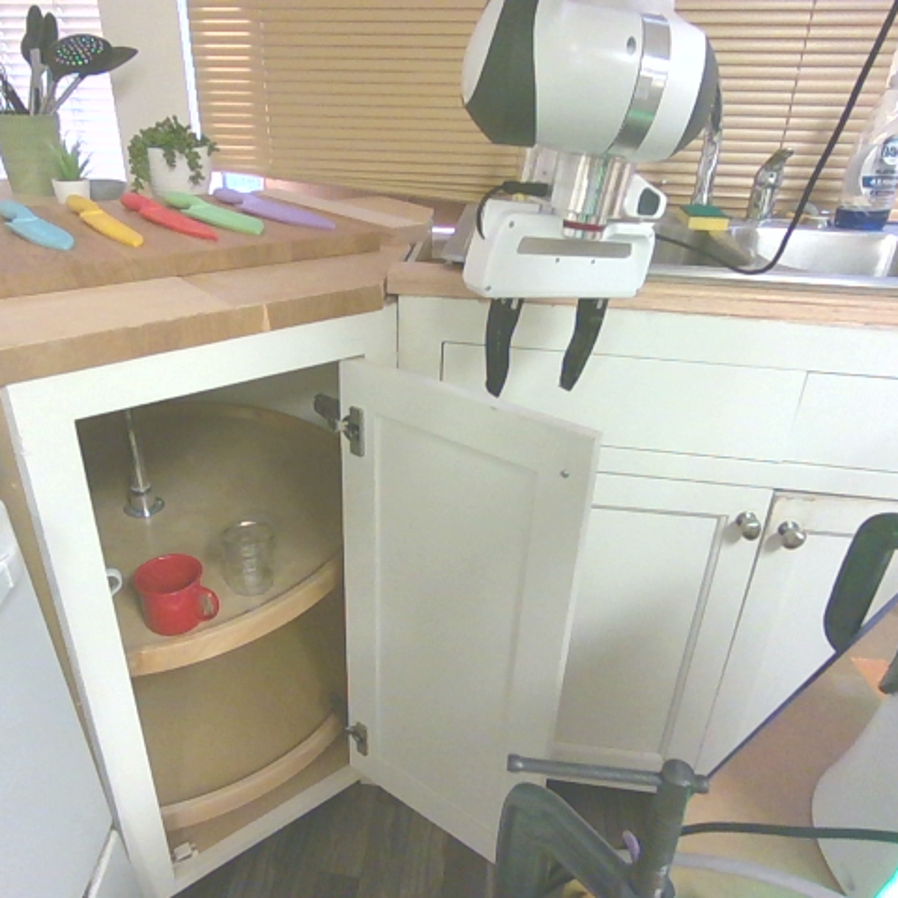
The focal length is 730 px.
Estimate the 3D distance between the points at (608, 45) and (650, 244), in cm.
24.0
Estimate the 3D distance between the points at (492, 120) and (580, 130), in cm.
6.2
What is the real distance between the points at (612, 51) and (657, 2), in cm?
8.2
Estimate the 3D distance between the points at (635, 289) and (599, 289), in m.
0.05
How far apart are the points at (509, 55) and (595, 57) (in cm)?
5.8
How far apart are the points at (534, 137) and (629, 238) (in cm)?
19.7
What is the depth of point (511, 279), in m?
0.63
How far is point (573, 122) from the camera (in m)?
0.51
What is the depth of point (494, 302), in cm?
66.0
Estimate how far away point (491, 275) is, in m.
0.62
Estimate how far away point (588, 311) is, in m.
0.70
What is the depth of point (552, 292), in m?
0.66
